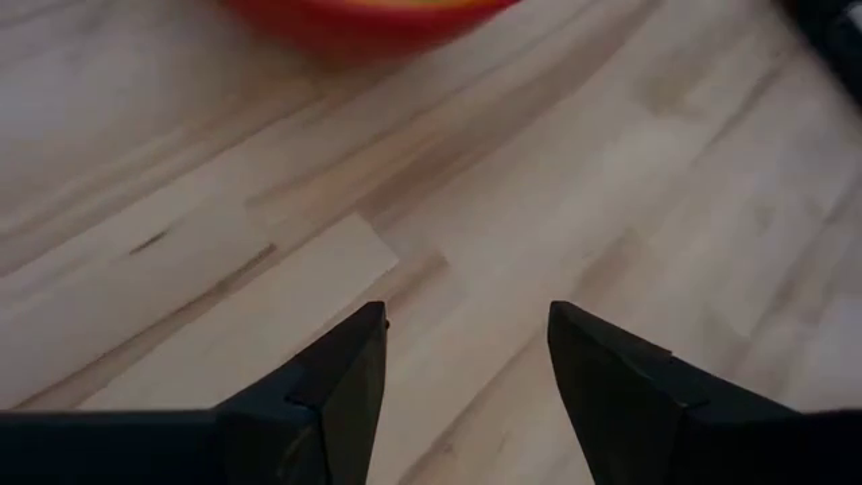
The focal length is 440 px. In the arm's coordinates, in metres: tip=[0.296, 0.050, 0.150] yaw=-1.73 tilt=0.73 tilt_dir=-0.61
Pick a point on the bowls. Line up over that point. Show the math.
Bowls: at (367, 22)
Going straight down, the gripper lands at: (355, 354)
Offset right in the picture ≈ -0.020 m (measured parallel to the ground, though from here the point appears right of the landing spot)
Offset up in the picture ≈ 0.143 m
Picture right, in the arm's axes = (cos(yaw), sin(yaw)) = (cos(-1.73), sin(-1.73)) = (-0.159, -0.987)
Picture up, in the arm's axes = (-sin(yaw), cos(yaw)) = (0.987, -0.159)
Move = offset right × picture right + offset up × picture up = -0.020 × (-0.159, -0.987) + 0.143 × (0.987, -0.159) = (0.144, -0.003) m
Goal = tip + move = (0.296, 0.050) + (0.144, -0.003) = (0.440, 0.047) m
Length of the move = √(0.144² + (-0.003)²) = 0.144 m
Lined up to begin with (within 0.02 m)? 0.144 ≥ 0.02, so no
